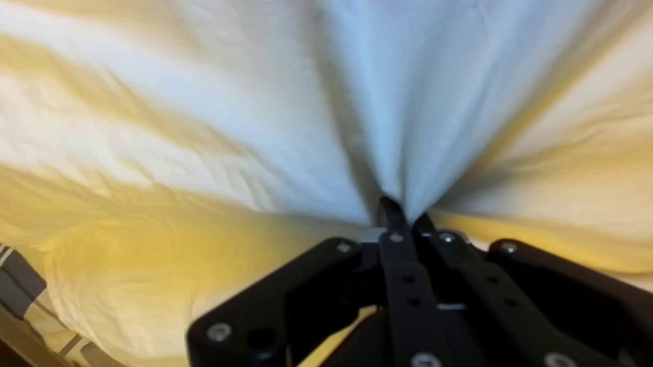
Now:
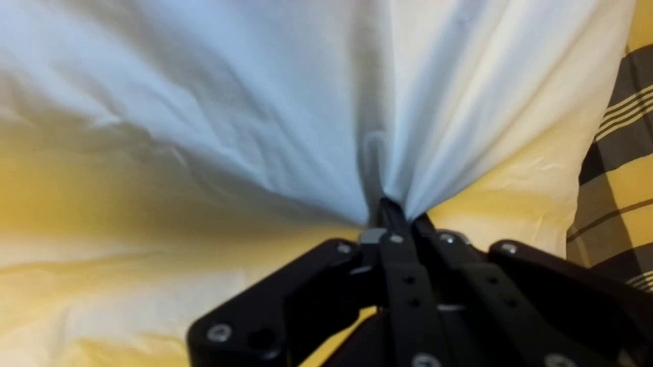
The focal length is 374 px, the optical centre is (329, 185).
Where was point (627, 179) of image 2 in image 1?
out of view
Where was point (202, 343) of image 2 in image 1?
on the gripper
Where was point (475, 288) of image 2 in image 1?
on the gripper
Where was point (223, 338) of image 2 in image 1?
on the gripper
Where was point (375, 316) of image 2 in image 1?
on the gripper
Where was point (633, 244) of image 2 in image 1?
out of view
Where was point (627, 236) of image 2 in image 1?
out of view
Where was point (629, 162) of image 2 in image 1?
out of view
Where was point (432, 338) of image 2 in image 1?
on the gripper
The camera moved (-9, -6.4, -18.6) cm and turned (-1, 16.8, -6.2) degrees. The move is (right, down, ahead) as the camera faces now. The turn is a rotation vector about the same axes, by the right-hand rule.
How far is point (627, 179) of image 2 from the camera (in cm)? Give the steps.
In image 1: out of view, so can't triangulate
Depth by eye ≈ 58.4 cm
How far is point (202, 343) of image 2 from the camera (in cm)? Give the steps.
In image 1: it moves with the camera, so can't triangulate
Depth by eye ≈ 8.1 cm
